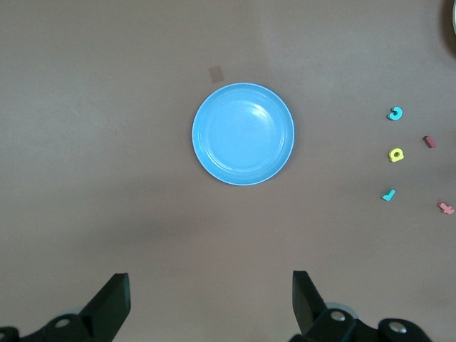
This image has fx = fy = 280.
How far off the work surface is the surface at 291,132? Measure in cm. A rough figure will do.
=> It's 2 centimeters up.
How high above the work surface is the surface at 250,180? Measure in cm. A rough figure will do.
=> It's 2 centimeters up.
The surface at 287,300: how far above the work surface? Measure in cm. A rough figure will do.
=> It's 0 centimeters up.
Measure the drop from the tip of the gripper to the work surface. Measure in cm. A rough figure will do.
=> The drop is 41 centimeters.
